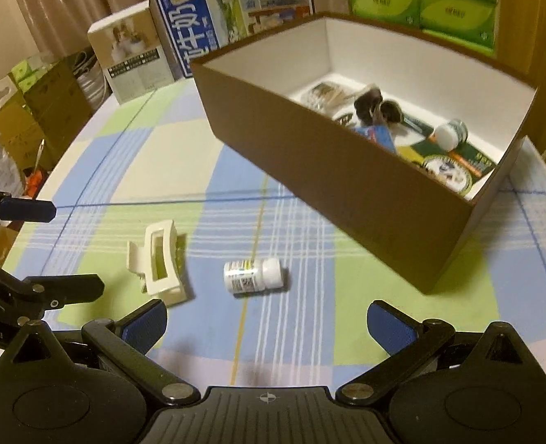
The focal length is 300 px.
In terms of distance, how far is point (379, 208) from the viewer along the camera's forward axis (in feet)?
0.71

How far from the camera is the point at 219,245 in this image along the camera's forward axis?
306 millimetres

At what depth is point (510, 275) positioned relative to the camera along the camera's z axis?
0.22m

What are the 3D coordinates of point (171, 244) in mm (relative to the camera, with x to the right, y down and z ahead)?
(-98, 22, 284)

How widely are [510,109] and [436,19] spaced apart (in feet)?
0.73

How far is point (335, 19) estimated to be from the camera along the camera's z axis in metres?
0.40

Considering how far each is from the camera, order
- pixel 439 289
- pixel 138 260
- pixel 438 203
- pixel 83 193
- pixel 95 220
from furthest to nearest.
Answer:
1. pixel 83 193
2. pixel 95 220
3. pixel 138 260
4. pixel 439 289
5. pixel 438 203

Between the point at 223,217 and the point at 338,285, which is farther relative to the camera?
the point at 223,217

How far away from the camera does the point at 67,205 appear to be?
1.299 ft

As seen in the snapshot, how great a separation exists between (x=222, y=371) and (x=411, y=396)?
0.661 feet

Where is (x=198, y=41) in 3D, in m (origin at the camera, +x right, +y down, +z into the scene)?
(-0.142, -0.350, 0.510)

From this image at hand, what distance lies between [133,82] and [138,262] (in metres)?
0.46

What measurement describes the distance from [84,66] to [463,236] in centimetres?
163.1

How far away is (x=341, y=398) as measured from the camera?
0.180ft

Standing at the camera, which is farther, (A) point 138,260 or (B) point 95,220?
(B) point 95,220

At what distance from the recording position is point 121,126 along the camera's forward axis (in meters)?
0.51

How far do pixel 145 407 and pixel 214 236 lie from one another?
0.879 feet

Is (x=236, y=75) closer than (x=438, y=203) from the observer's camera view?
No

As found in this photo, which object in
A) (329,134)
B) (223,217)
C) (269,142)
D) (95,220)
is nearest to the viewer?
(329,134)

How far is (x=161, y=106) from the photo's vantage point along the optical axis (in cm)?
52.4

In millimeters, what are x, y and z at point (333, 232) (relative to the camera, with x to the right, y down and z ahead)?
(58, 10, 292)

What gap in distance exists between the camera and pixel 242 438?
0.142 feet

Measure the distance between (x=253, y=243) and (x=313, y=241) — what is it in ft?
0.20
